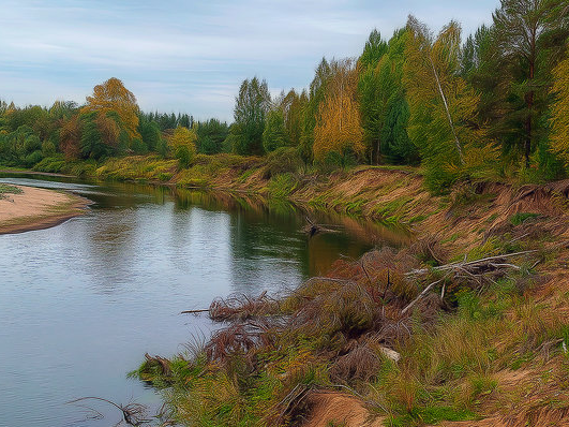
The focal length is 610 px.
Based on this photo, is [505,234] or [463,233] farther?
[463,233]

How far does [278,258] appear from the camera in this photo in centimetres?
2886

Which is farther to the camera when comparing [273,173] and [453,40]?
[273,173]

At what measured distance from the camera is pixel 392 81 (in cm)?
6312

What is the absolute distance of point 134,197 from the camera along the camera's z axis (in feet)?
211

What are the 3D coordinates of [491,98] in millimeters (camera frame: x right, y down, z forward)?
(11934, -6545, 35083)

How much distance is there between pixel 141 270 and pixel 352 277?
11776 mm

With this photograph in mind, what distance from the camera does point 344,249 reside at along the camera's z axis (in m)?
31.5

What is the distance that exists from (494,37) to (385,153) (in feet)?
94.9

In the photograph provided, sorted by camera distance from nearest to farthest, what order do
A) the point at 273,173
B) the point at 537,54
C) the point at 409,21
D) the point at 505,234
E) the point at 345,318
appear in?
the point at 345,318 → the point at 505,234 → the point at 537,54 → the point at 409,21 → the point at 273,173

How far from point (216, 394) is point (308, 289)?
600cm

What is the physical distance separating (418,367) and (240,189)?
230ft

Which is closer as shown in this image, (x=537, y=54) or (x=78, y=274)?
(x=78, y=274)

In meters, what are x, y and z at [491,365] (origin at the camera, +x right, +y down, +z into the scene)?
(3.12, 2.29, 8.94)

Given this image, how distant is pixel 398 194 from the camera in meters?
48.5

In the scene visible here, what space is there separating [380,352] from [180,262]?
18552 mm

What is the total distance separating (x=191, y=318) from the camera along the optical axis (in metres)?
18.8

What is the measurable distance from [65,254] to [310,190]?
125 ft

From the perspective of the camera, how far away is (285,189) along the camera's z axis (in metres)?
69.4

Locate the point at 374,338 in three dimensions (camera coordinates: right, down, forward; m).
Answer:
(1.80, 2.49, 11.89)

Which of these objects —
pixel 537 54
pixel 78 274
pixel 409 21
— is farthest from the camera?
pixel 409 21

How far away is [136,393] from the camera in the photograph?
13184mm

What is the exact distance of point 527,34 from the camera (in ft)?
112
